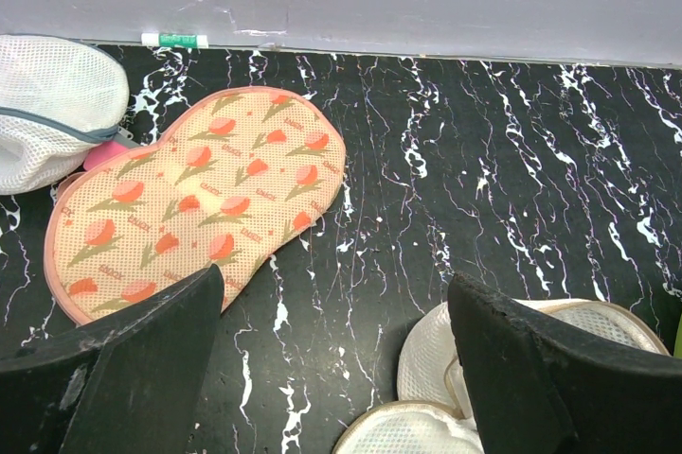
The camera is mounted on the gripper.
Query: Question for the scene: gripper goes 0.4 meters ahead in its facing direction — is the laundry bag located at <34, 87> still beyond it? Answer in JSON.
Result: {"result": false}
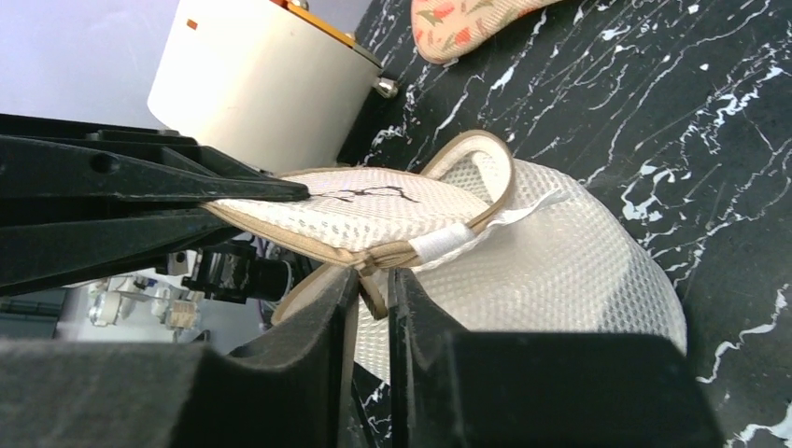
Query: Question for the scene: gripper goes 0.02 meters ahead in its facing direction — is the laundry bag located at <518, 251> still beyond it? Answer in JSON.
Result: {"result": true}
